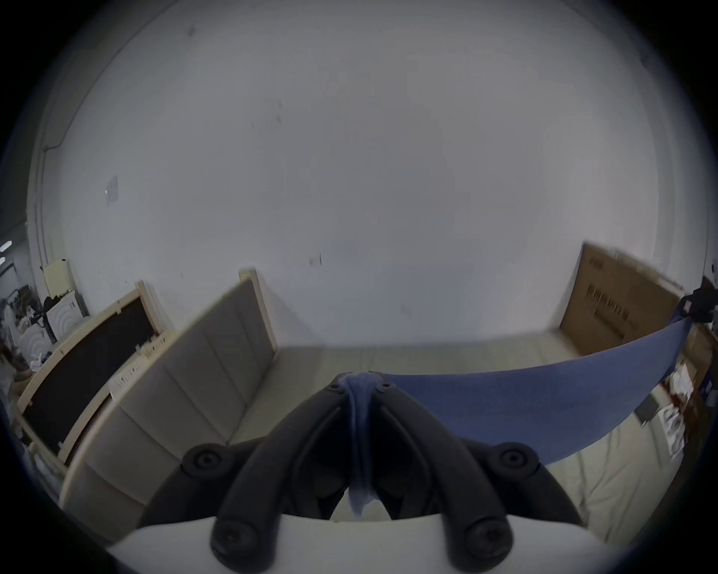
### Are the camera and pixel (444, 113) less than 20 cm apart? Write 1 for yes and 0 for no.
0

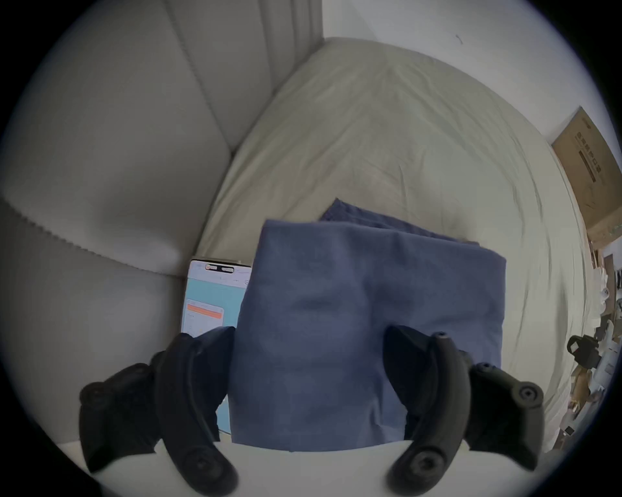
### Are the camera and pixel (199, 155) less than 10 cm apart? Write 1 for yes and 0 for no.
0

